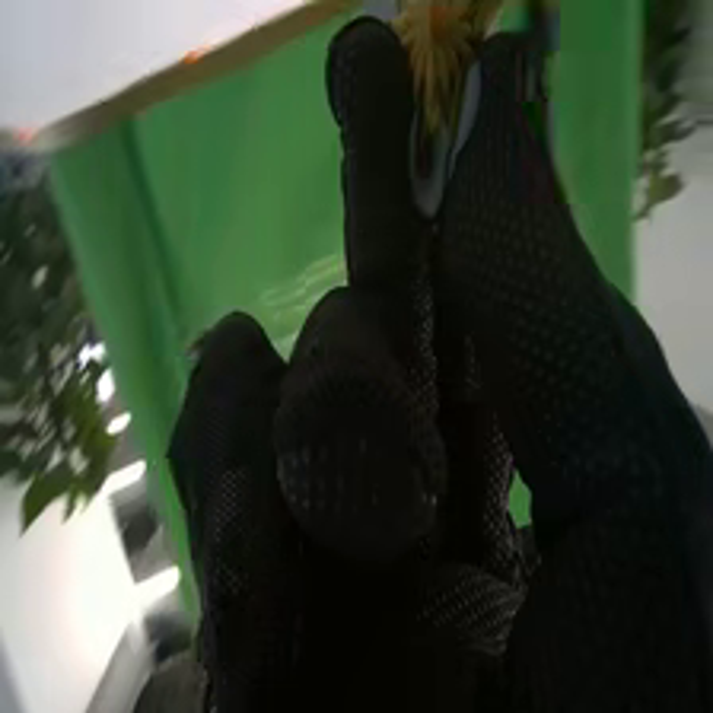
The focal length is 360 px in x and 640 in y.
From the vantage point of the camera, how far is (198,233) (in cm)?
131.5

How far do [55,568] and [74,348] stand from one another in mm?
964

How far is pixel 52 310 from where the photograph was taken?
2499mm

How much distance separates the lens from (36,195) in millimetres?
2434

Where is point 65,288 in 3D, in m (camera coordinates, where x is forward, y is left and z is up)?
(2.533, 2.095, 0.264)

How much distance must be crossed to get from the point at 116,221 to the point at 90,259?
0.358 ft

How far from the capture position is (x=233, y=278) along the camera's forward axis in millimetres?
1343

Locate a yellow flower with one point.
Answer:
(434, 55)

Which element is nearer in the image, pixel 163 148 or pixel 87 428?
pixel 163 148

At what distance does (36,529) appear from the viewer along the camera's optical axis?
102.09 inches

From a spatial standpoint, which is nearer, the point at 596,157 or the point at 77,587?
the point at 596,157

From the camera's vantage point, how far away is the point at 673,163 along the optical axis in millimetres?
2447

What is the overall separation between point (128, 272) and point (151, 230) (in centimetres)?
11.7

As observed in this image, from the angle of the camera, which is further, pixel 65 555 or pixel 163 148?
pixel 65 555

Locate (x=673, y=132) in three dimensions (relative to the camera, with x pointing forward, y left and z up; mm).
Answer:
(2408, -2118, 843)

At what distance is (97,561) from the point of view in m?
3.053

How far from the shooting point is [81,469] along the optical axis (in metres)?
2.619

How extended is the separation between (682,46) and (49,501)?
4.584 meters
